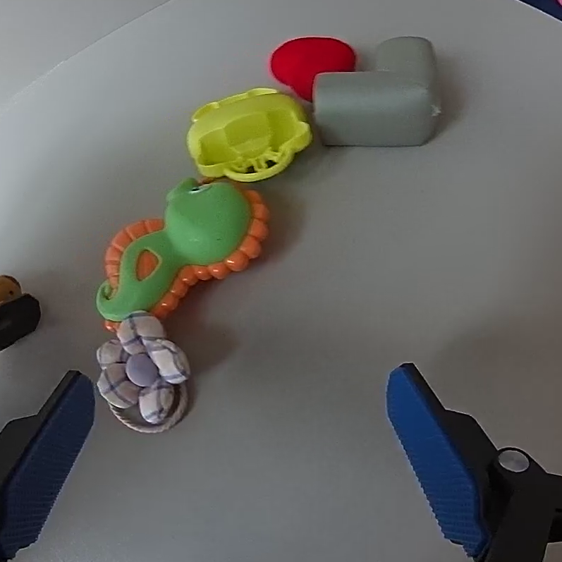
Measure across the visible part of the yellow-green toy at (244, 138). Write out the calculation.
True size: about 5.4 cm
Endpoints: (190, 155), (307, 119)
Size in the image = sqrt((307 - 190)^2 + (155 - 119)^2) = 122 px
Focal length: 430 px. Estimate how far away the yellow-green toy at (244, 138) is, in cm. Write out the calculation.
Distance = focal length * true size / size in the image = 430 * 5.4 / 122 = 19.0 cm
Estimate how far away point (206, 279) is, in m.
0.16
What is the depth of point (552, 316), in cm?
13.3
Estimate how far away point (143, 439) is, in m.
0.15
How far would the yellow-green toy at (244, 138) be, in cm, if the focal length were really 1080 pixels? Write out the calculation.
Distance = focal length * true size / size in the image = 1080 * 5.4 / 122 = 47.8 cm
